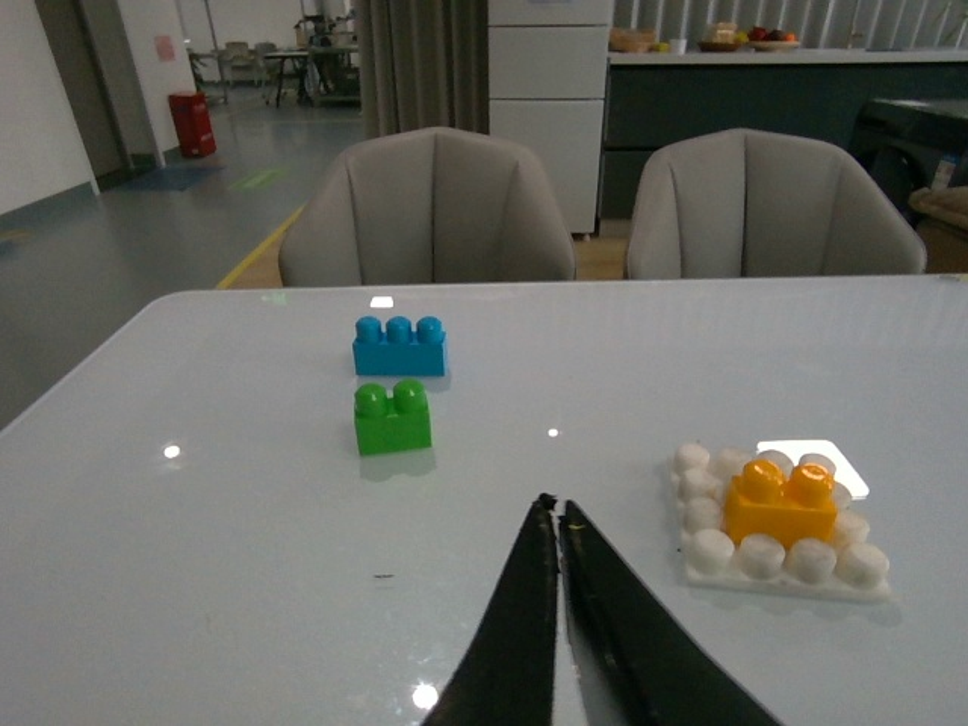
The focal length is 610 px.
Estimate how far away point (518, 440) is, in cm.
54.9
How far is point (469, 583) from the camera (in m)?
0.408
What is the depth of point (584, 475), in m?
0.504
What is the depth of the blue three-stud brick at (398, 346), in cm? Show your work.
Real size ≈ 9.6 cm
Edges: (353, 346), (445, 346)
Size in pixels = 445 - 353 = 92 px
Depth = focal length × real size / size in pixels = 610 × 9.6 / 92 = 63.7 cm
